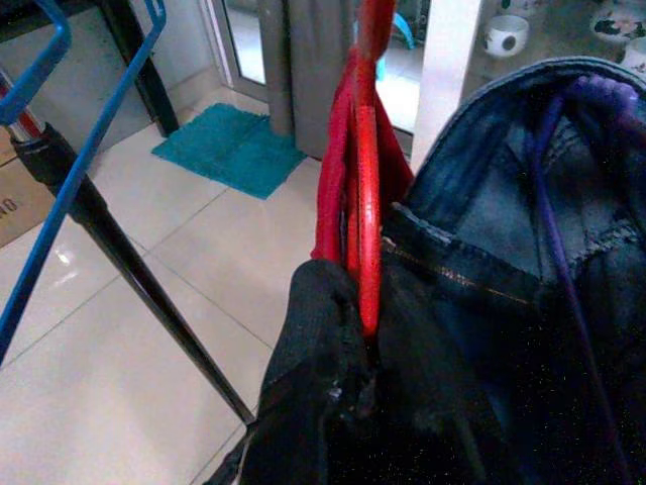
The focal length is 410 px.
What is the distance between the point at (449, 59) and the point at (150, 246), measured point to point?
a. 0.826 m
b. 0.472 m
a.
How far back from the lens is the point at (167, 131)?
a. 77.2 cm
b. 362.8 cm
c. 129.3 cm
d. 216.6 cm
c.
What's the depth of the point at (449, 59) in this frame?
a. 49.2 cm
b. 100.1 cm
a.
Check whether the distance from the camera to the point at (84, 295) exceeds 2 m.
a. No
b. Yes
a.
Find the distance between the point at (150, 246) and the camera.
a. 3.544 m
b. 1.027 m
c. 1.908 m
b.
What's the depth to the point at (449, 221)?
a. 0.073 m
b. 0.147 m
b.
